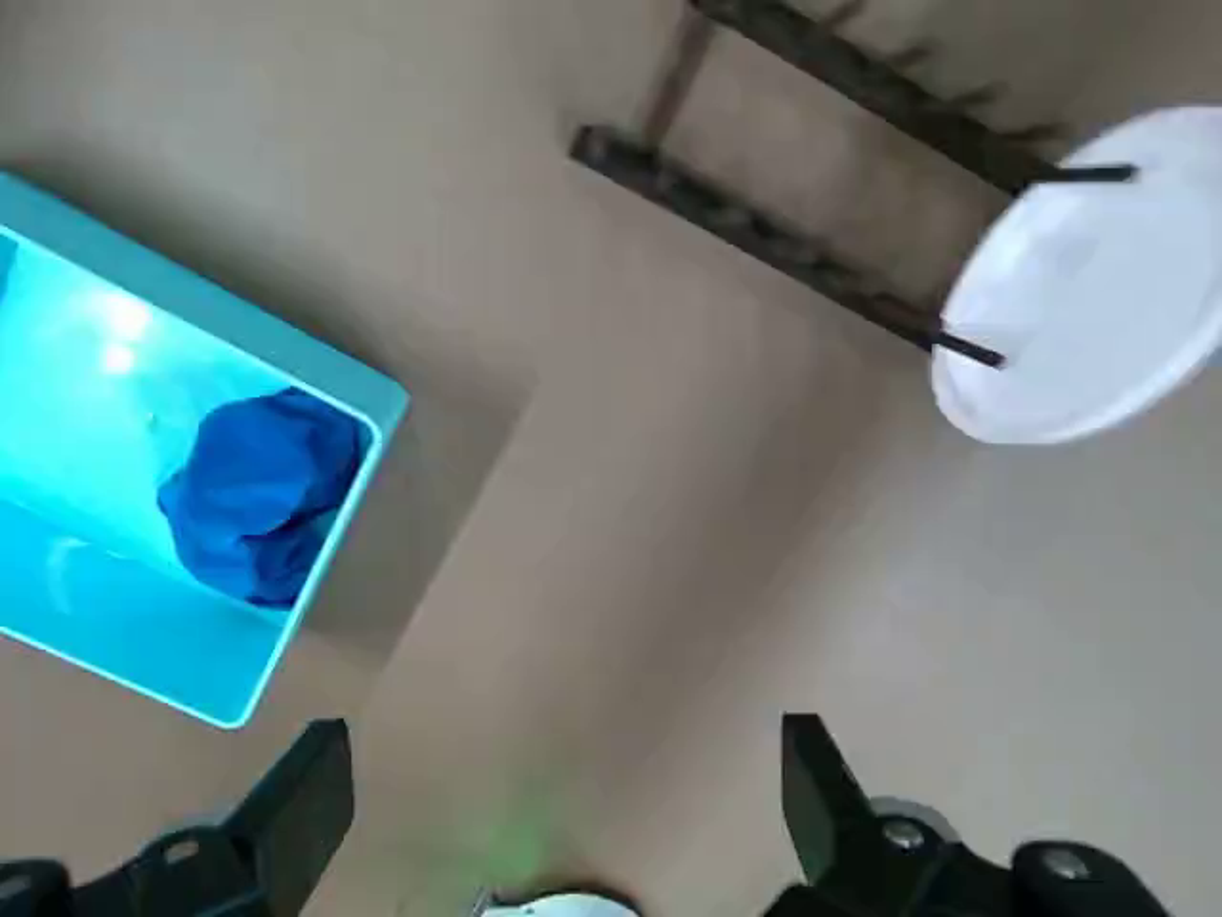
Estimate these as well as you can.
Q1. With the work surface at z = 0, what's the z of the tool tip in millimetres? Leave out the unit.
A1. 364

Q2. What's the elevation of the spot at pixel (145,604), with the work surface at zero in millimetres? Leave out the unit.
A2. 36

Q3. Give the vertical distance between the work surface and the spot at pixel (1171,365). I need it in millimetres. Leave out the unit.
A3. 187

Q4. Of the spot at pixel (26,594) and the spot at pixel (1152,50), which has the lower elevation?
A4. spot at pixel (1152,50)

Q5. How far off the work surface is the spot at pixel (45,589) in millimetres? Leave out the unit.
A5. 60

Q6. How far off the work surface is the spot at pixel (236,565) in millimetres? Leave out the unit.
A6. 63

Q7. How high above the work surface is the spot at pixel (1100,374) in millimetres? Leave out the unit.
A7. 148

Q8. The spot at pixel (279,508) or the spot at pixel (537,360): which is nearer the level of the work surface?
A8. spot at pixel (537,360)

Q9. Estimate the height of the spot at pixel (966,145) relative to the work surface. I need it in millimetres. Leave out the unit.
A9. 17

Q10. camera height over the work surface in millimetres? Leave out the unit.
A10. 493

